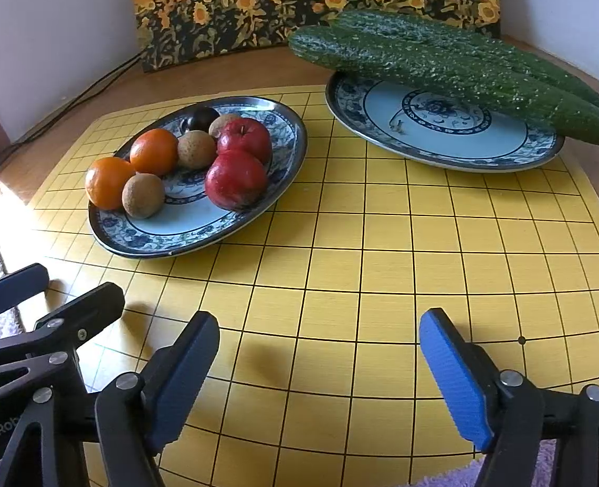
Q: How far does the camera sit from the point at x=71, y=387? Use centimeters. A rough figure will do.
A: Approximately 7 cm.
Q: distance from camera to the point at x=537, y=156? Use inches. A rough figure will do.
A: Approximately 6 in.
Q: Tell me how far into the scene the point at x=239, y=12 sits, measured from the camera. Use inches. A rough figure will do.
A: Approximately 13 in.
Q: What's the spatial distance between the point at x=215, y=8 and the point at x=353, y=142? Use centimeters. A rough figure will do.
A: Approximately 30 cm.
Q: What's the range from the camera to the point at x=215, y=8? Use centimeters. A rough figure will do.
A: Approximately 32 cm.
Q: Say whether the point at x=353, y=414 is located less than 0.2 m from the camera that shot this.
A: Yes.
